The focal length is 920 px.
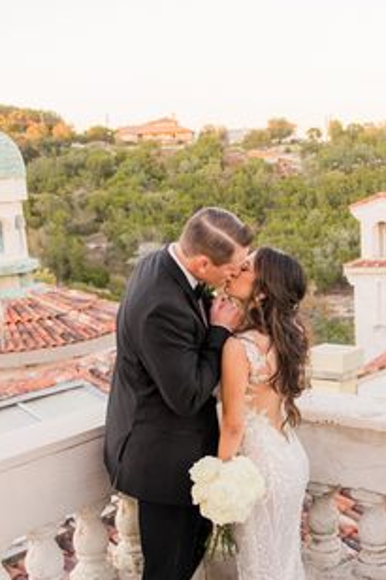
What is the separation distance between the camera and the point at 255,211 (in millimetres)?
56562

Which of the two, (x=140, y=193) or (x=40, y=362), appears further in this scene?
(x=140, y=193)

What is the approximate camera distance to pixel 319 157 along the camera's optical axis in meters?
61.2

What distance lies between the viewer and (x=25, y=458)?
3.18 metres

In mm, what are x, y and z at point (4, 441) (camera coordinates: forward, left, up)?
(3254, 651, -528)

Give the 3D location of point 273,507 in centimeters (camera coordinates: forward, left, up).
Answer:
(306, -27, -73)

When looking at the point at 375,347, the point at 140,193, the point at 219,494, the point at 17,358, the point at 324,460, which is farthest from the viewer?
the point at 140,193

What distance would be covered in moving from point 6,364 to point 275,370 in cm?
1796

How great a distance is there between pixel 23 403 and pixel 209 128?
61781mm

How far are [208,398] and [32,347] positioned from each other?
17.9 m

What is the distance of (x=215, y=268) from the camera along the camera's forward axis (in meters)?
3.01

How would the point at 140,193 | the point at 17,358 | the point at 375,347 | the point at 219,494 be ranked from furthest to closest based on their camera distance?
the point at 140,193 > the point at 375,347 > the point at 17,358 > the point at 219,494

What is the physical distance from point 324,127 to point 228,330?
218 feet

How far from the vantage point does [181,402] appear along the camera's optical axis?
2968 millimetres

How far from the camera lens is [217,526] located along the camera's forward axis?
10.8 ft

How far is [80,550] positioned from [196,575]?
0.55 m

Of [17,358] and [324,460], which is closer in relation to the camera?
[324,460]

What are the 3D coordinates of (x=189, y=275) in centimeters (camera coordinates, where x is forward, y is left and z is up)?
(305, 1, 4)

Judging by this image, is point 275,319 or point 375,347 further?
point 375,347

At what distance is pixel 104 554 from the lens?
3595 millimetres

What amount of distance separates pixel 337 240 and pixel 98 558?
4648cm

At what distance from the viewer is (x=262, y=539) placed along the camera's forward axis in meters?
3.06

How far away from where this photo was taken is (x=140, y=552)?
3729 millimetres
